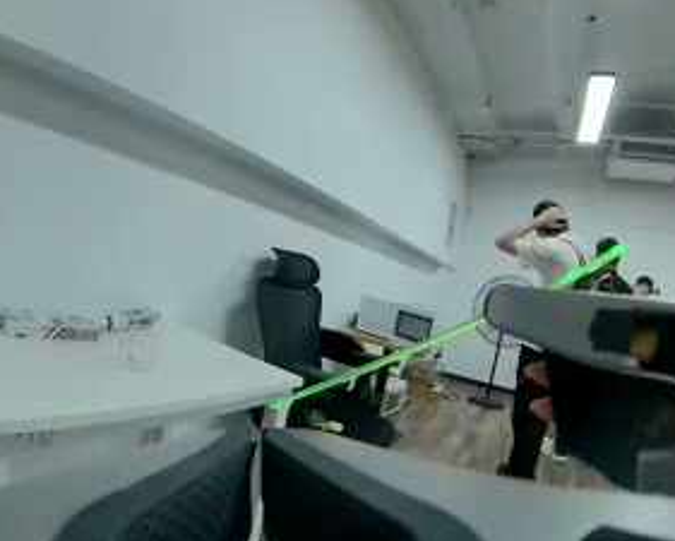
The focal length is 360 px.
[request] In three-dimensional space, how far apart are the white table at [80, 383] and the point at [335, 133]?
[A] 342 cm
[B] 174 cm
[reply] [B]
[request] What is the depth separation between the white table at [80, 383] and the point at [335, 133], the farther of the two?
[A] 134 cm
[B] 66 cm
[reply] [A]
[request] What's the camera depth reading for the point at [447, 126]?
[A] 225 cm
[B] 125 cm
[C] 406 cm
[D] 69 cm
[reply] [C]
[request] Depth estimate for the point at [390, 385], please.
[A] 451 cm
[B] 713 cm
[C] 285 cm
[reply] [C]
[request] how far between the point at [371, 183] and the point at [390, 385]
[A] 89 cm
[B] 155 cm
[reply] [B]
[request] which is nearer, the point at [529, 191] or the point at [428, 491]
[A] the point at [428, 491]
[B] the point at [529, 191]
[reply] [A]
